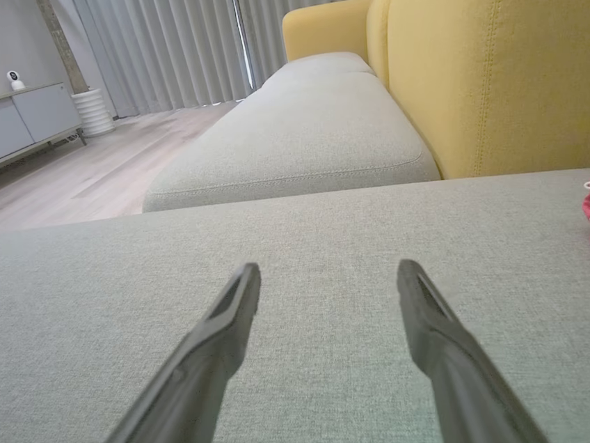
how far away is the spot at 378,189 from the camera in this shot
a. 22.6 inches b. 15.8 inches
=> b
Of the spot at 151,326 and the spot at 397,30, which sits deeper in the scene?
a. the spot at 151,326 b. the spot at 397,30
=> b
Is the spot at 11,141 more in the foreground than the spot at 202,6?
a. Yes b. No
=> a
